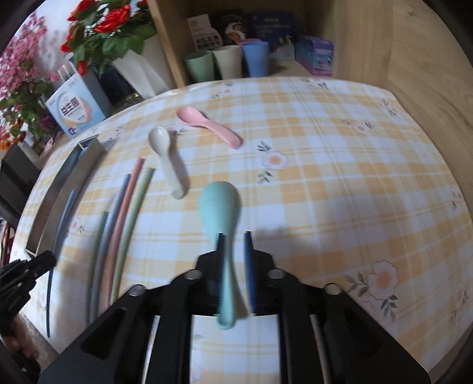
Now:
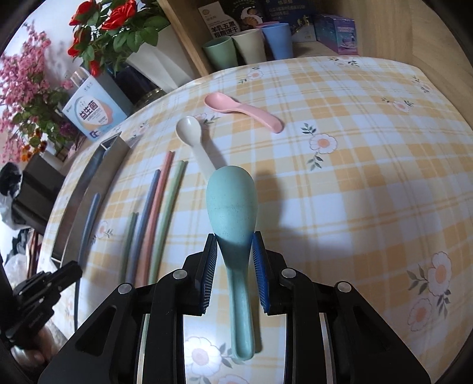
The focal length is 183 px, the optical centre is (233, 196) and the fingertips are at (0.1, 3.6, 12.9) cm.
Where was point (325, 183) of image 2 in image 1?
[270, 196]
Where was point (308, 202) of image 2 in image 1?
[253, 211]
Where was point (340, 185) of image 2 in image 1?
[284, 198]
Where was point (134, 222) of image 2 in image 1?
[104, 220]
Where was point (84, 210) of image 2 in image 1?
[60, 206]
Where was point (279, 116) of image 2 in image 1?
[239, 133]
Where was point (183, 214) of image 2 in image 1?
[147, 215]
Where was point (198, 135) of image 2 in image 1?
[166, 145]
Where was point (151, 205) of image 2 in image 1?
[120, 206]
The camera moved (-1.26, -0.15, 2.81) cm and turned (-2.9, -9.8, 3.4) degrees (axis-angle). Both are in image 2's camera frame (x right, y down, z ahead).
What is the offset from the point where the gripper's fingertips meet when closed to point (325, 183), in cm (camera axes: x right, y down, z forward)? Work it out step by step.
Match in image 1: (270, 196)
Lens distortion: too large to triangulate
Depth by eye ≈ 14.5 cm
Right of the camera ≈ 8.0 cm
Down from the camera ≈ -1.1 cm
From the fingertips = (right, down, depth) - fingertips = (8.0, -1.1, 14.5) - (0.1, 3.6, 12.9) = (7.9, -4.7, 1.6) cm
Is that point where the fingertips would close? no
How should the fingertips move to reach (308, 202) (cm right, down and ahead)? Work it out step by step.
Match in image 1: (253, 211)
Lens distortion: too large to triangulate
Depth by eye ≈ 14.3 cm
Right of the camera ≈ 6.2 cm
Down from the camera ≈ 0.5 cm
From the fingertips = (right, down, depth) - fingertips = (6.2, 0.5, 14.3) - (0.1, 3.6, 12.9) = (6.1, -3.1, 1.4) cm
Is that point where the fingertips would close? no
